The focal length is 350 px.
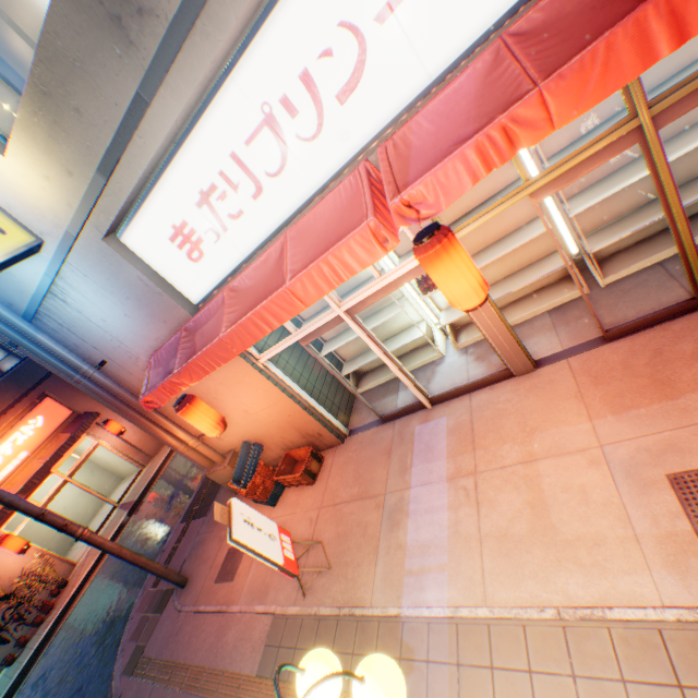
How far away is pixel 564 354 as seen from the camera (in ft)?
16.4

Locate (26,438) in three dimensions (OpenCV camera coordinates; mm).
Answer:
(-12820, 3579, 13883)

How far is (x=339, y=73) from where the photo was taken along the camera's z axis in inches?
136

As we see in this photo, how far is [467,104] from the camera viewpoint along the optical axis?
2928 mm

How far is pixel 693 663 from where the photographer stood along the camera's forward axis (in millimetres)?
2484

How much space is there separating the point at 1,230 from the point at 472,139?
247 inches

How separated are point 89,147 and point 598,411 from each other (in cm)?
687

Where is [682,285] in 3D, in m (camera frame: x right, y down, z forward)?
(4.32, -0.83, 4.52)

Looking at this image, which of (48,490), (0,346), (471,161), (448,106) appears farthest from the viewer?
(48,490)

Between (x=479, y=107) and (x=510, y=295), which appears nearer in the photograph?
(x=479, y=107)

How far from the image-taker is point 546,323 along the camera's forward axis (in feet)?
18.6

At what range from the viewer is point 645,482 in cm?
338

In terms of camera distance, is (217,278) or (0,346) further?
(0,346)

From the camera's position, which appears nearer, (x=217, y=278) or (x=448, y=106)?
(x=448, y=106)

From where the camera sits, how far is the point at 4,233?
4.95 metres

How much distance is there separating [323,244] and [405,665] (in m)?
4.54

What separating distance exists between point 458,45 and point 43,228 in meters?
5.95

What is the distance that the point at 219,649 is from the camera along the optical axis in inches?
221

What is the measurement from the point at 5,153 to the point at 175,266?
2.37m

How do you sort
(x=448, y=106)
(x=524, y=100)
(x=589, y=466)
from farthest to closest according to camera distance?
(x=589, y=466), (x=448, y=106), (x=524, y=100)

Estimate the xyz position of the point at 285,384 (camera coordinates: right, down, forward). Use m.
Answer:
(-1.20, 0.67, 6.55)

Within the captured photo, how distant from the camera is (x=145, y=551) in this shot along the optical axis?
35.1 feet

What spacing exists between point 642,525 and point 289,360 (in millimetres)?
5597
